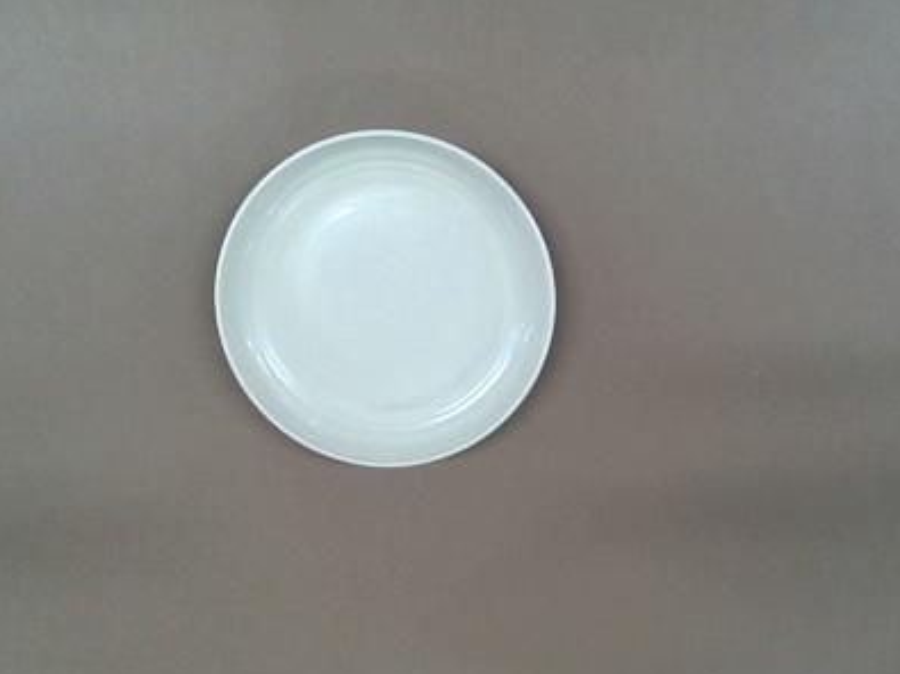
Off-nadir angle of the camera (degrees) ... 10 degrees
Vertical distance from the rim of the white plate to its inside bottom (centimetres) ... 1.7 cm
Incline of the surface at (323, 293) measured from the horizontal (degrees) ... 3 degrees
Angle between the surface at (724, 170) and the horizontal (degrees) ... 0 degrees
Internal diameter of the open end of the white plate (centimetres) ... 18.6 cm
